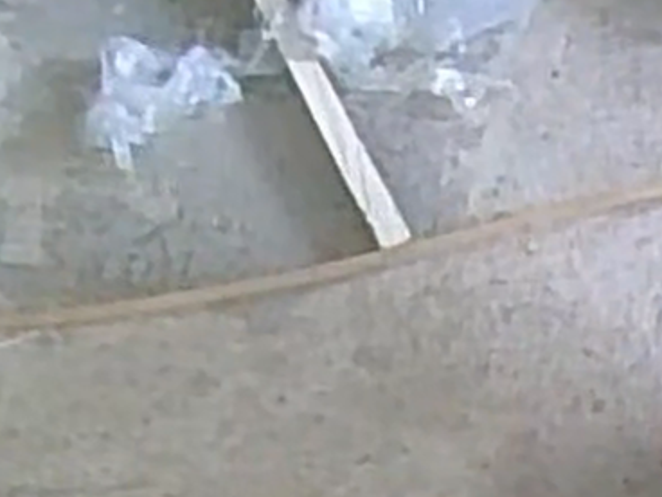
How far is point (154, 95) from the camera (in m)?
0.822
